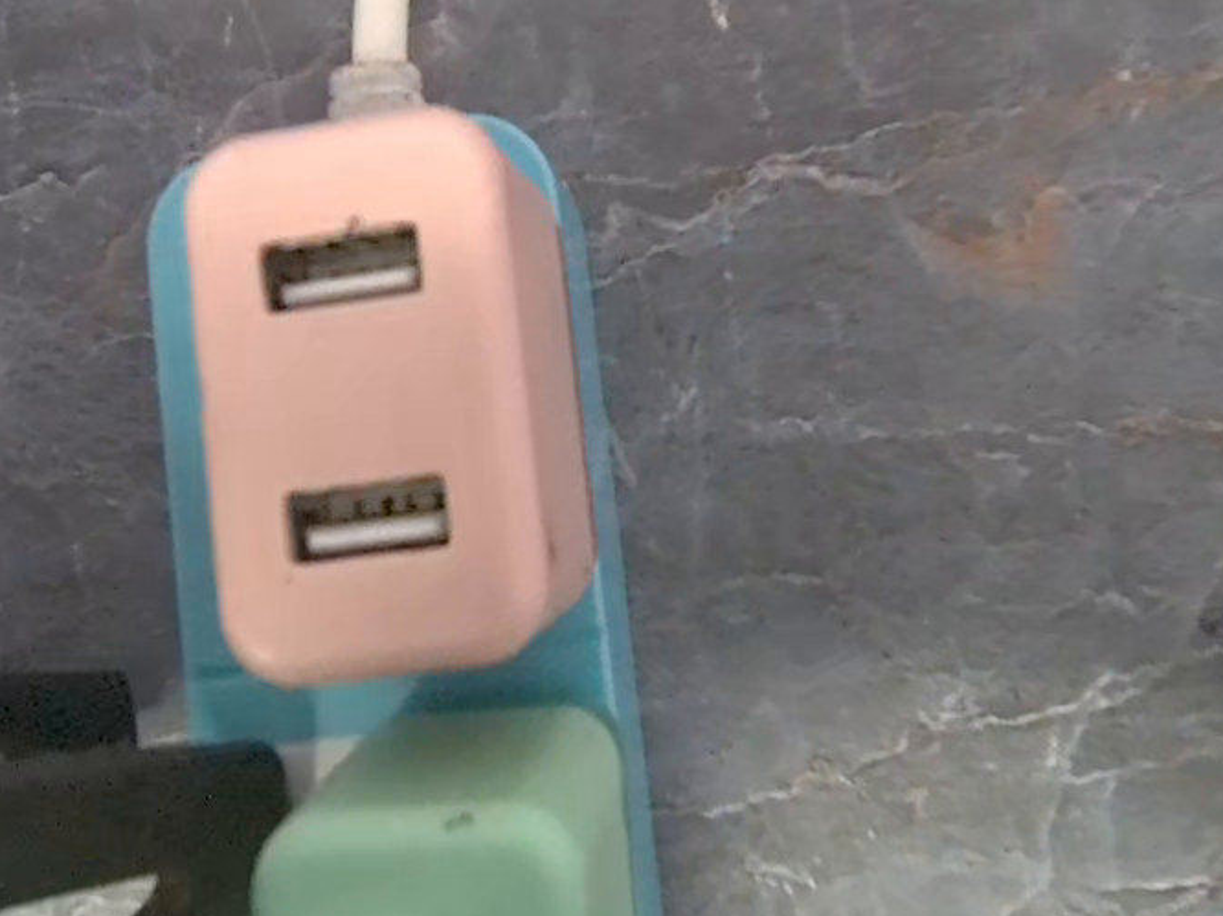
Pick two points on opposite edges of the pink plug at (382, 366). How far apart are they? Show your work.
Physical size: about 4.0 cm
Endpoints: (355, 118), (417, 674)
Apparent size = sqrt((417 - 355)^2 + (674 - 118)^2) = 559 px
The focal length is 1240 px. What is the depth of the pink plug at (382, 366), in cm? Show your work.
Distance = focal length * physical size / apparent size = 1240 * 4.0 / 559 = 8.9 cm
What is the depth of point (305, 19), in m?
0.18
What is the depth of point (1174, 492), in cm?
15.7
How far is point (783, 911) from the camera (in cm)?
16.0
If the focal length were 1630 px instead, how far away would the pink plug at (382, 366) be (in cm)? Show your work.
Distance = focal length * physical size / apparent size = 1630 * 4.0 / 559 = 11.7 cm
